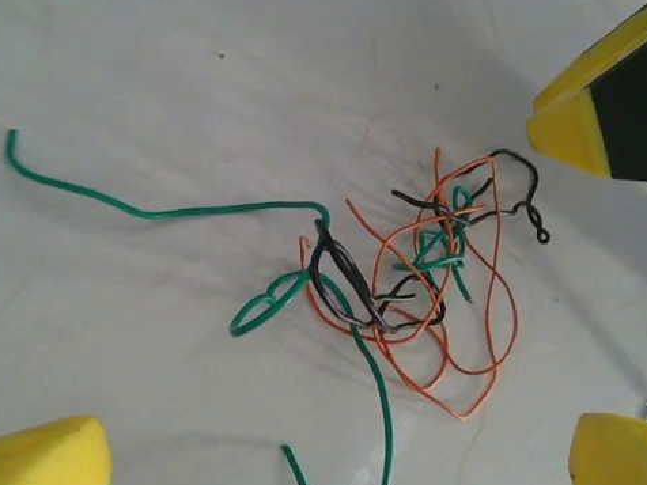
Prompt: Is the knot located at x=405, y=279 at a distance of less than 40cm from the tips of the gripper fingers? Answer yes or no.
Response: Yes

